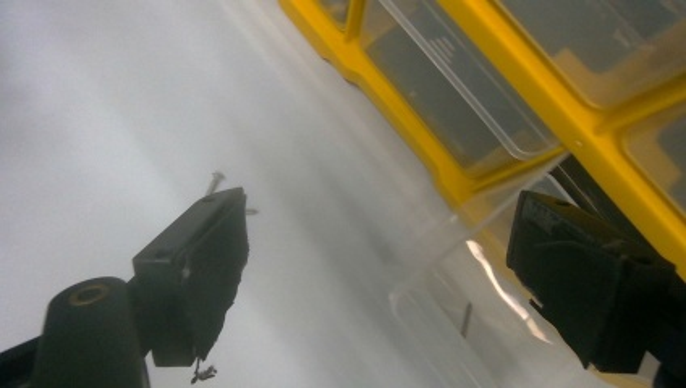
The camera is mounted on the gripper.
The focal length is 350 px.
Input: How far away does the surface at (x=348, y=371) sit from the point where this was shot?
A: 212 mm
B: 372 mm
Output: A
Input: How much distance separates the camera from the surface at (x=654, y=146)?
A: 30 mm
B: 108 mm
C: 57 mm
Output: B
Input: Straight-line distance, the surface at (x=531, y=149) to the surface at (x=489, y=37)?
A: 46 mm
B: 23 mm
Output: A
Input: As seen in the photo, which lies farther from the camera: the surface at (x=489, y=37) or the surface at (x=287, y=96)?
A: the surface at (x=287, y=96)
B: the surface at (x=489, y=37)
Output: A
